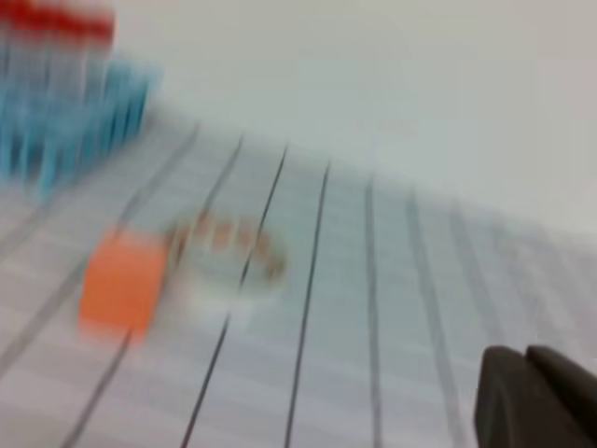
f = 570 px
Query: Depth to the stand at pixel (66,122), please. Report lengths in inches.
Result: About 16.0 in
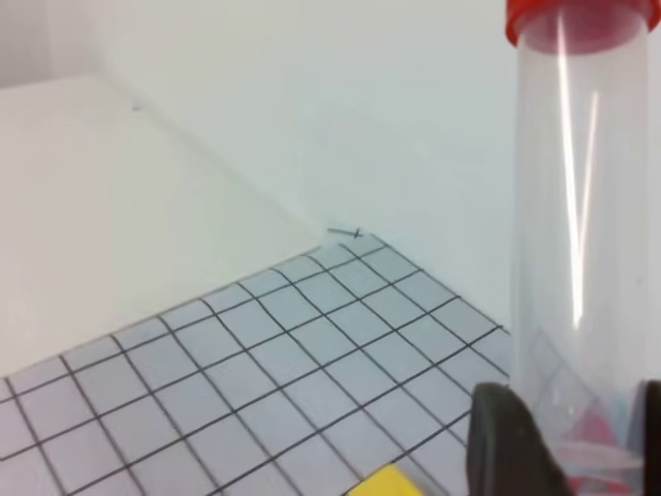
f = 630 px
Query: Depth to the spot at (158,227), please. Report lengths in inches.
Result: About 27.3 in
